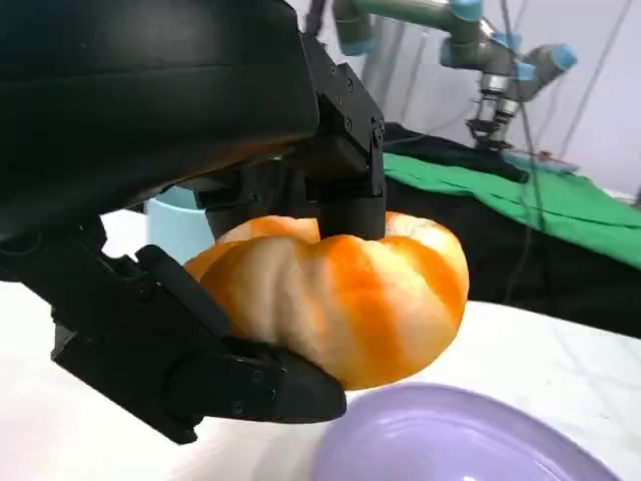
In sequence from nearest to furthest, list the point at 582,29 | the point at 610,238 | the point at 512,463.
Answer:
the point at 512,463 < the point at 610,238 < the point at 582,29

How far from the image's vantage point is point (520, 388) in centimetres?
35.0

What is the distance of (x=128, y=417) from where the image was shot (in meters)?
0.24

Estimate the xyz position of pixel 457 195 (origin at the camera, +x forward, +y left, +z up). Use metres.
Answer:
(0.673, -0.224, 0.079)

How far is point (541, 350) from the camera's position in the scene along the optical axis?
42.0 cm

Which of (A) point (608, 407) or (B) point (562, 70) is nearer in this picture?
(A) point (608, 407)

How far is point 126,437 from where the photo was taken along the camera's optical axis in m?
0.23

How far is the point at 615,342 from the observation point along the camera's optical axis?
0.47 m

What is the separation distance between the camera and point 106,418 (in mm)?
233

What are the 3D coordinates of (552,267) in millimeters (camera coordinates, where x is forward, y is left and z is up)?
(653, -377, -42)

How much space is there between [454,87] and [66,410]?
1927 mm

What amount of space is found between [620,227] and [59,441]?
2.599ft

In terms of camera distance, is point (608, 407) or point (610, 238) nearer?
point (608, 407)

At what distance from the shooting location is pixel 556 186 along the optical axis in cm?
92.7

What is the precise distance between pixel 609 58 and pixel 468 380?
1.70 meters

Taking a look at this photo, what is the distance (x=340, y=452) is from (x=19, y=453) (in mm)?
172

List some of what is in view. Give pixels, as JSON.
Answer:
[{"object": "bread", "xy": [351, 291]}]

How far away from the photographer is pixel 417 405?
278 mm
